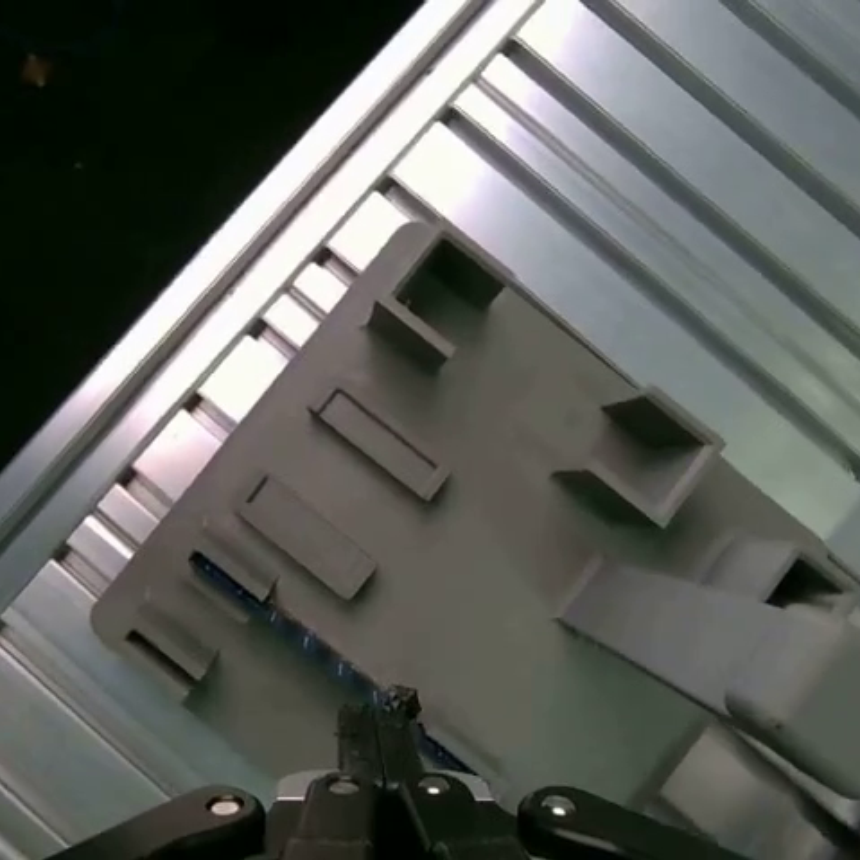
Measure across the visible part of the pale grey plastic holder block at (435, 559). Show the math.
True size ≈ 21.7 cm
Endpoints: (251, 412), (680, 755)
Apparent size = sqrt((680 - 251)^2 + (755 - 412)^2) = 549 px
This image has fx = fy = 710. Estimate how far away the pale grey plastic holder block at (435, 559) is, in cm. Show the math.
Depth = focal length * true size / apparent size = 710 * 21.7 / 549 = 28.1 cm
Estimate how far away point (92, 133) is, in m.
1.104
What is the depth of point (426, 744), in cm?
25.8
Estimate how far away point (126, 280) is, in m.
1.085
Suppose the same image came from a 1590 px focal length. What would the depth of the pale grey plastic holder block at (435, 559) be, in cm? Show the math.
Depth = focal length * true size / apparent size = 1590 * 21.7 / 549 = 62.8 cm
